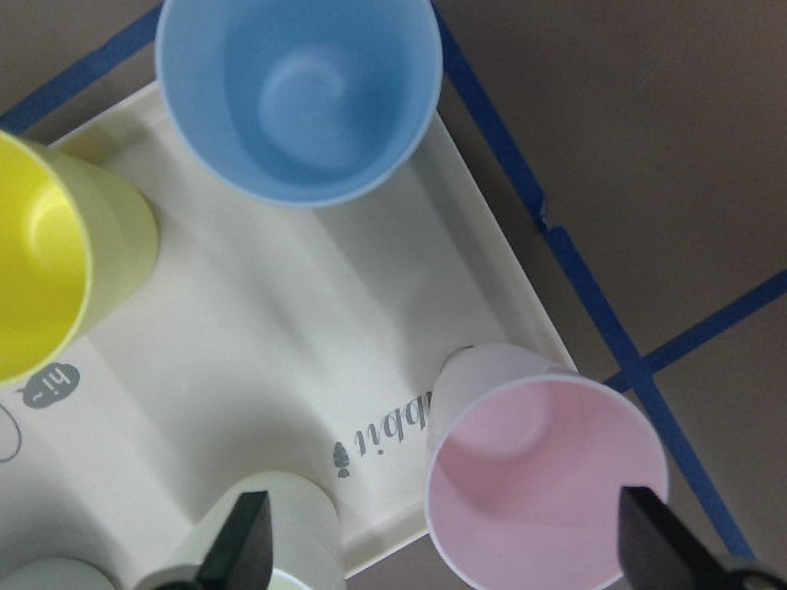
need to line the fingers up with the pale pink IKEA cup at (x=536, y=445), which way, left or right? Return JSON. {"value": "right"}
Can you tell how far the pale pink IKEA cup at (x=536, y=445) is from the camera? Answer in metres. Return JSON. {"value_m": 0.259}
